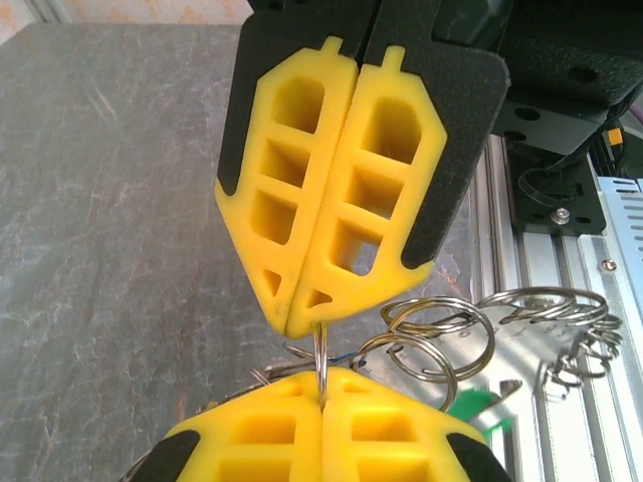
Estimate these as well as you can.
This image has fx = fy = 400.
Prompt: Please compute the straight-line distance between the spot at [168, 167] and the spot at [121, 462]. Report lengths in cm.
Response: 27.5 centimetres

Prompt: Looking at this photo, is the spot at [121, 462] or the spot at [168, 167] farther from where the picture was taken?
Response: The spot at [168, 167]

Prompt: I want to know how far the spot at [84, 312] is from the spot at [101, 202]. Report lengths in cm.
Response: 12.4 centimetres

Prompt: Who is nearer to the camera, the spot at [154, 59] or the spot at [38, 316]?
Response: The spot at [38, 316]

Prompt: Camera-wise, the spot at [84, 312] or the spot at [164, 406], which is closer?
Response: The spot at [164, 406]

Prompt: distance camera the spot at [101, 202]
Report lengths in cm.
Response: 38.9 centimetres

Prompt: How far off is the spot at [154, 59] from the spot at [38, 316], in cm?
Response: 39.7 centimetres

